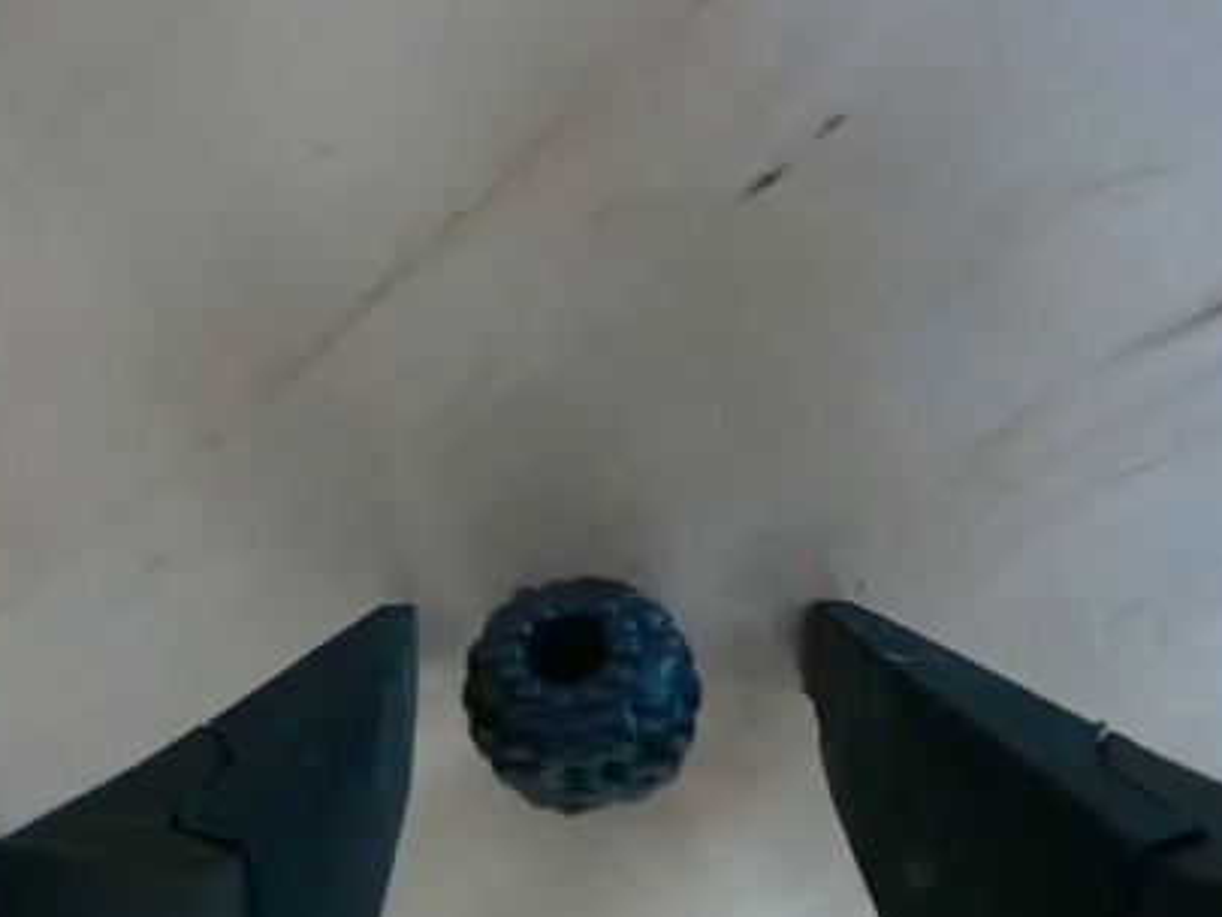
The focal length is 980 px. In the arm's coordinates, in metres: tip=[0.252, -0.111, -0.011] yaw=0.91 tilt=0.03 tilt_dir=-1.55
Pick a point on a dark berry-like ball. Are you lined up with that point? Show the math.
Dark berry-like ball: pixel (580, 698)
Going straight down, the gripper lands at: (591, 645)
Offset right in the picture: about -0.002 m
Offset up in the picture: about 0.004 m
Picture right, in the arm's axes = (cos(yaw), sin(yaw)) = (cos(0.91), sin(0.91)) = (0.614, 0.790)
Picture up, in the arm's axes = (-sin(yaw), cos(yaw)) = (-0.790, 0.614)
Move = offset right * picture right + offset up * picture up = -0.002 * (0.614, 0.790) + 0.004 * (-0.790, 0.614) = (-0.004, 0.001) m
Target = tip + move = (0.252, -0.111) + (-0.004, 0.001) = (0.248, -0.110) m
Length of the move = sqrt((-0.004)^2 + 0.001^2) = 0.004 m
Lined up (within 0.02 m)? 0.004 < 0.02, so yes
